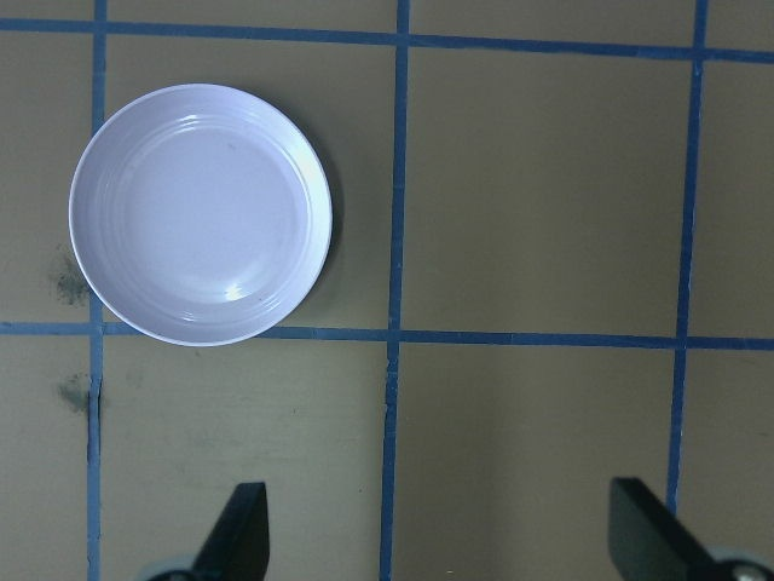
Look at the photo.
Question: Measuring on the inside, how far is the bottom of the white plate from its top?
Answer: around 0.022m

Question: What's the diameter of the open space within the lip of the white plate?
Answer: around 0.190m

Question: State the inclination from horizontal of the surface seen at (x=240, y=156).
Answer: around 3°

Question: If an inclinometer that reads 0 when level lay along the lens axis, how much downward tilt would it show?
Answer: around 87°

